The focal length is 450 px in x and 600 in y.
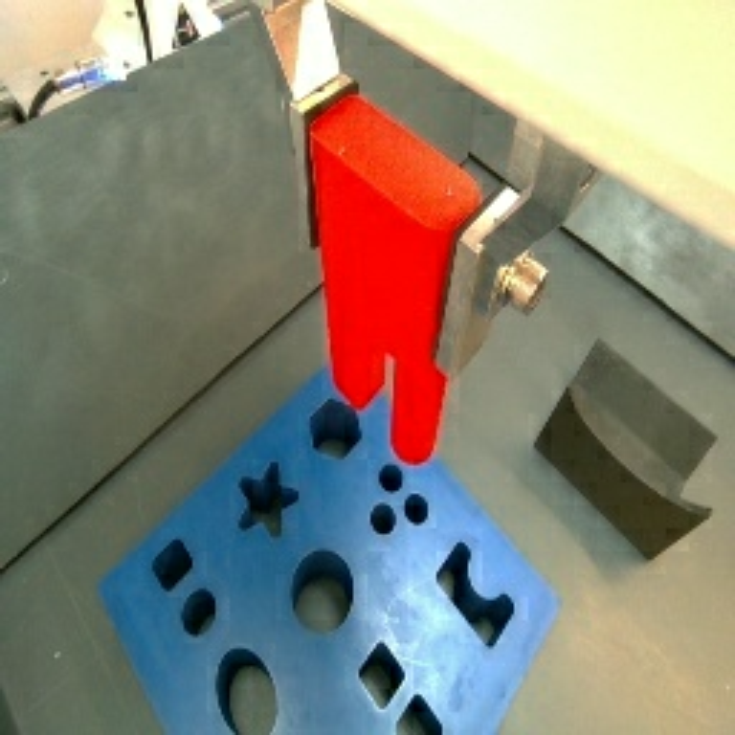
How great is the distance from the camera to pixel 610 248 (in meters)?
0.54

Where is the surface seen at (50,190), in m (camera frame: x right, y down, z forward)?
(-0.239, -0.105, 0.345)

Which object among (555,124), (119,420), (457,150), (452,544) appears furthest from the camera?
(457,150)

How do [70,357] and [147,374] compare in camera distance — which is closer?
[70,357]

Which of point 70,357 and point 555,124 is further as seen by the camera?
point 70,357

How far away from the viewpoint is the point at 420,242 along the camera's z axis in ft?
0.39

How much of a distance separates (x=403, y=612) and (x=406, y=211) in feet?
0.80

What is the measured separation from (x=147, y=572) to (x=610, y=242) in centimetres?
55.3

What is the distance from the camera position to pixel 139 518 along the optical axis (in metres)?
0.37

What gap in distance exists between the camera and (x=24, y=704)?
30.9 cm

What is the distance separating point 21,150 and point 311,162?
315 millimetres

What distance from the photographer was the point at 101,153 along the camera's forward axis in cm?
36.3

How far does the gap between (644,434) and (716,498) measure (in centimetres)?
7.5

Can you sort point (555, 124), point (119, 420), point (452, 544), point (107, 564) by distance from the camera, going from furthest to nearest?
point (119, 420), point (107, 564), point (452, 544), point (555, 124)

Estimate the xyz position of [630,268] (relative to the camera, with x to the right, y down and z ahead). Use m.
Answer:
(0.323, -0.091, 0.532)

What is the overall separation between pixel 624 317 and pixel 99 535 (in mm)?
555

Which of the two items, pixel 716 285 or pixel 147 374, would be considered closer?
pixel 147 374

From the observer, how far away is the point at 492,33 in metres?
0.07

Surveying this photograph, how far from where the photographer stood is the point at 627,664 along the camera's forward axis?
343 millimetres

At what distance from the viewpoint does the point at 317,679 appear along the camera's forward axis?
283 mm

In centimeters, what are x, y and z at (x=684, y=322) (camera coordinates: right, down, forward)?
(37.4, -4.1, 51.0)

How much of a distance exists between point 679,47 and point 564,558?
37.6 centimetres

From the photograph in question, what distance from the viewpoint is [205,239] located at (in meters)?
0.42
